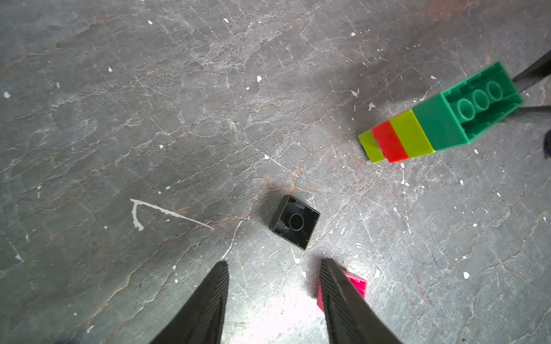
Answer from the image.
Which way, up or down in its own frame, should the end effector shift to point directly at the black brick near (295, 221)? down
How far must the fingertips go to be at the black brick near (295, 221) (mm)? roughly 69 mm
